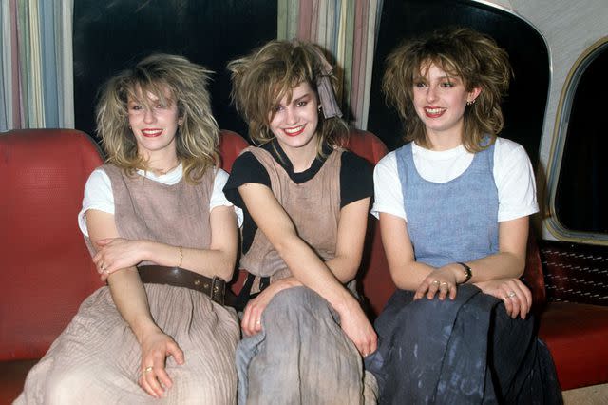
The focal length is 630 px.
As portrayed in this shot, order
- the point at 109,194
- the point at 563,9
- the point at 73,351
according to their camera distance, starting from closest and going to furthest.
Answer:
the point at 73,351 → the point at 109,194 → the point at 563,9

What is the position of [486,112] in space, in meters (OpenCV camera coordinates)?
(0.69, -0.34, 2.35)

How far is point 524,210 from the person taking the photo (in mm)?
2197

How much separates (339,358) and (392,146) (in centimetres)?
182

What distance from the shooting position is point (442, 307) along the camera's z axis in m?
1.89

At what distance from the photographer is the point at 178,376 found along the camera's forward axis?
1801 mm

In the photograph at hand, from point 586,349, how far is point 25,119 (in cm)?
240

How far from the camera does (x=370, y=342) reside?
6.58ft

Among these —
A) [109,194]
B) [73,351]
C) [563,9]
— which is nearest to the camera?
[73,351]

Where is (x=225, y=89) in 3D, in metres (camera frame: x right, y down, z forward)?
(-0.39, -0.56, 3.11)

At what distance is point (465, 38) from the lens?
2307 mm

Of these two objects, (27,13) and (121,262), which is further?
(27,13)

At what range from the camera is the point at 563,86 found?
3.26 meters

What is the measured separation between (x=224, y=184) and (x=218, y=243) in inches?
9.7

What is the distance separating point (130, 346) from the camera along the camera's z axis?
75.3 inches

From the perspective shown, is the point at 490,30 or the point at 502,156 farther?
the point at 490,30

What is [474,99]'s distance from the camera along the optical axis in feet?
7.66

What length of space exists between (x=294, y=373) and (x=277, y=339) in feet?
0.37

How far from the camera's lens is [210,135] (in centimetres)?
243

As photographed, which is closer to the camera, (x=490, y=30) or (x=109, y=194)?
(x=109, y=194)

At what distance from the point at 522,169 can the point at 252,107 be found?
3.26 feet

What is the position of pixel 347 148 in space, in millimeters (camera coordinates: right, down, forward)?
(179, -222, 2598)

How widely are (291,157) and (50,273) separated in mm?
1007
